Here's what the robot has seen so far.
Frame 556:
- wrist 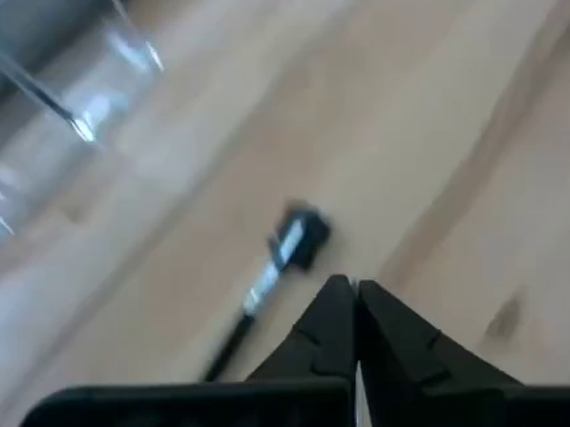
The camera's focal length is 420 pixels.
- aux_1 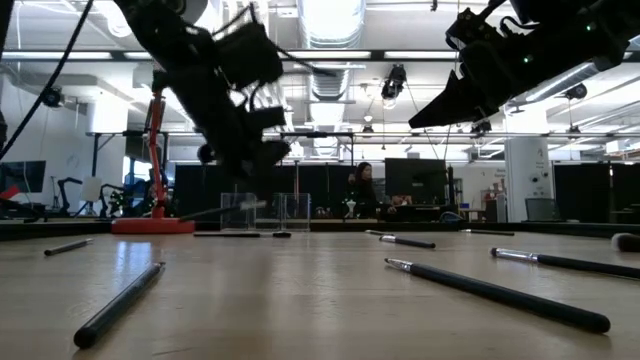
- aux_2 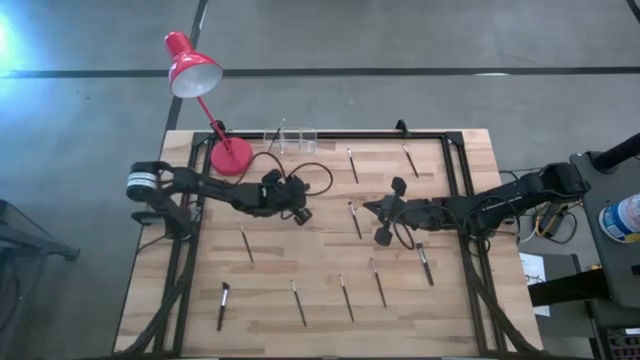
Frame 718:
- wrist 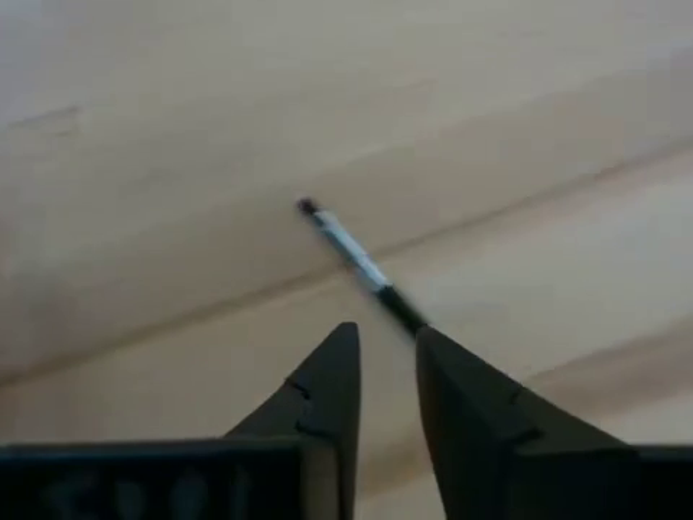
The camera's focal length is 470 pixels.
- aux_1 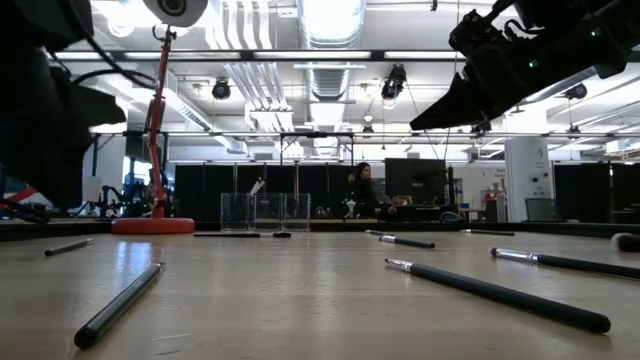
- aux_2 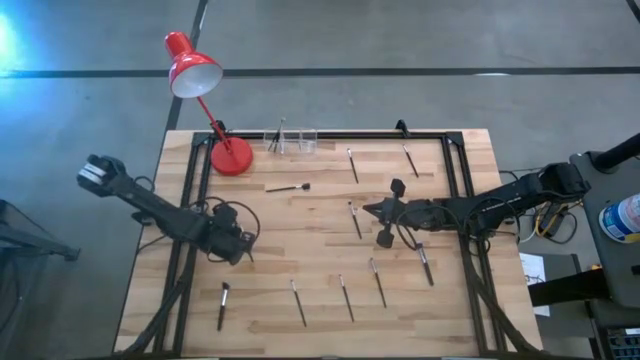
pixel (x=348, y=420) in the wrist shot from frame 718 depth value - 69 mm
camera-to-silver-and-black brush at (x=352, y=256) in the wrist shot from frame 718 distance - 149 mm
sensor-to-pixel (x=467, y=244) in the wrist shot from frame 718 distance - 153 mm
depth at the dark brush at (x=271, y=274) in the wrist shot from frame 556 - 175 mm
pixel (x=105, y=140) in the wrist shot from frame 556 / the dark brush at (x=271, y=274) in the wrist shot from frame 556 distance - 122 mm
